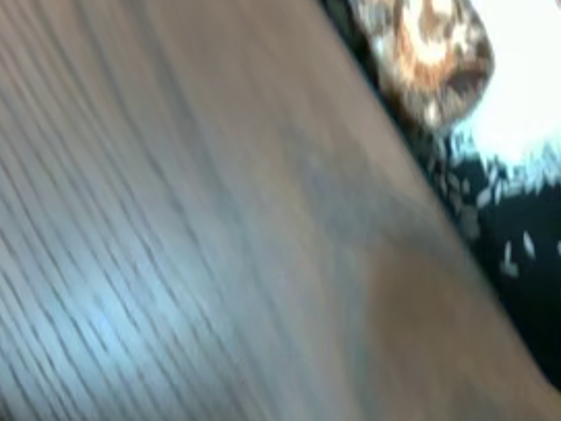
Find the depth of the spot at (530, 386). Answer in inches. A rough figure will do.
9

how far apart the spot at (464, 361) and the spot at (253, 44)
Answer in inches. A rough figure will do.
6

How far does the spot at (1, 305) lie from the point of view of this shot? Answer in inches. A rough figure will do.
10

Need depth of the spot at (464, 361) from the camera. Answer in inches. A rough figure will do.
9

what is distance of the spot at (253, 44) to the camera
Answer in inches. A rough figure will do.
10

Can you tell how far the spot at (524, 61) is from the camera? Answer in inches. A rough figure will do.
10

Distance of the spot at (270, 239) from the lens? Answer in inches. A rough figure will do.
10

What's the distance from my viewpoint to the spot at (61, 386)? Answer in inches. A rough figure will do.
10

